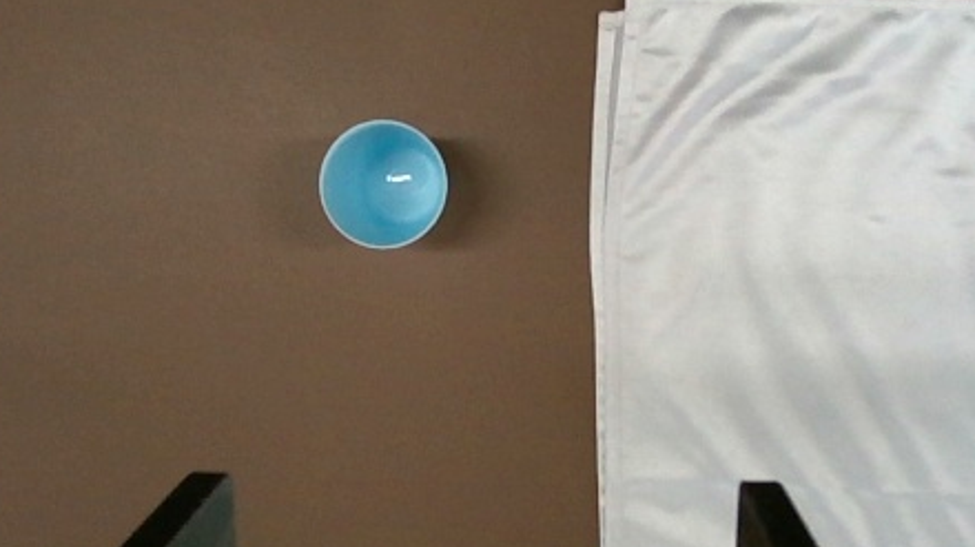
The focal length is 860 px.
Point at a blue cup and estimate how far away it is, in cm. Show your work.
Pixel: (384, 187)
Opposite edges: (383, 120), (383, 246)
Size in the image = 246 - 120 = 126 px
Physical size ≈ 8.1 cm
Depth = focal length × physical size / size in the image = 860 × 8.1 / 126 = 55.3 cm
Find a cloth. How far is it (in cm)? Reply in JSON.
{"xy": [920, 240], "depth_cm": 59.4}
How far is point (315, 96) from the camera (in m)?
0.59
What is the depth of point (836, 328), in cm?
59.4
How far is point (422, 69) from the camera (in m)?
0.60
